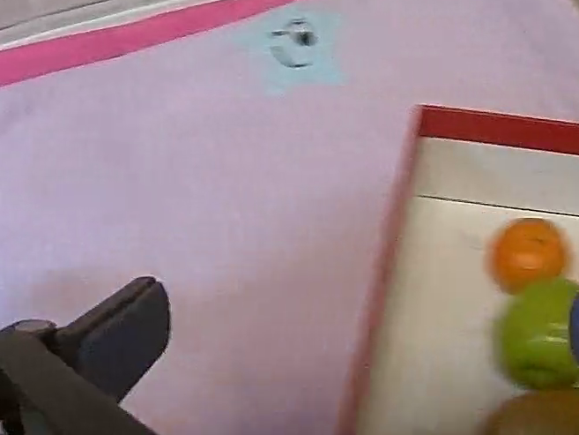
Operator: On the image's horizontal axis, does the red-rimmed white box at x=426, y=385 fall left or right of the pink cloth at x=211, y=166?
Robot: Right
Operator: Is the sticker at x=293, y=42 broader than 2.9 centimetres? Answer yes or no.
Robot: Yes
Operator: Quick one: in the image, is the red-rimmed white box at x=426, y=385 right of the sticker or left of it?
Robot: Right
